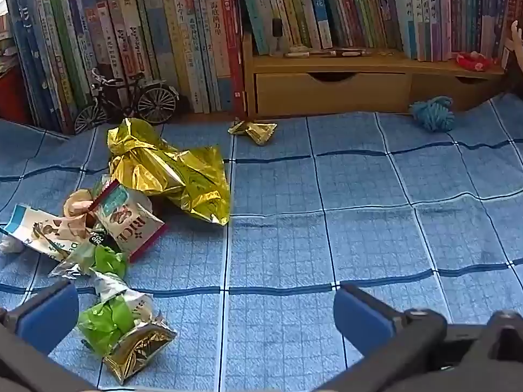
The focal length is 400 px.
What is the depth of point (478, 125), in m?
0.528
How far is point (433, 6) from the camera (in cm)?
48.8
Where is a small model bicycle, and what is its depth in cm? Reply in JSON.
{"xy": [116, 99], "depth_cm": 63.0}
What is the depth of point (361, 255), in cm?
39.4
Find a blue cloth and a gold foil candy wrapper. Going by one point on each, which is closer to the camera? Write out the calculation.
Blue cloth: pixel (485, 216), depth ≈ 40.6 cm
Gold foil candy wrapper: pixel (191, 177), depth ≈ 44.8 cm
Depths: 40.6 < 44.8
Answer: blue cloth
